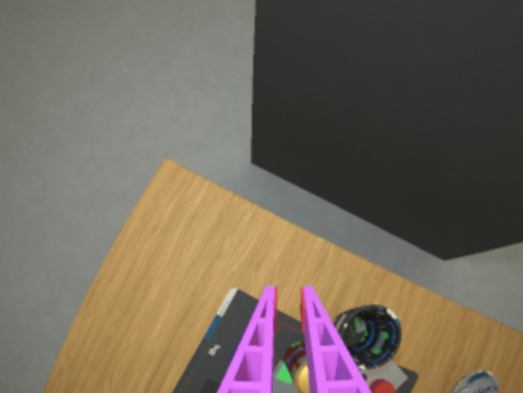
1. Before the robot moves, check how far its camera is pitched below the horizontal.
74°
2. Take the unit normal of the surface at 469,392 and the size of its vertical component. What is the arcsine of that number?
90°
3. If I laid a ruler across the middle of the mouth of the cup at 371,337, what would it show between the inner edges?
8 cm
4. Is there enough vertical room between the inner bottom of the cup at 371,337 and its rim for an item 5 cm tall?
yes
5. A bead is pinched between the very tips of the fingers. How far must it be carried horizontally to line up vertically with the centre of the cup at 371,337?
15 cm
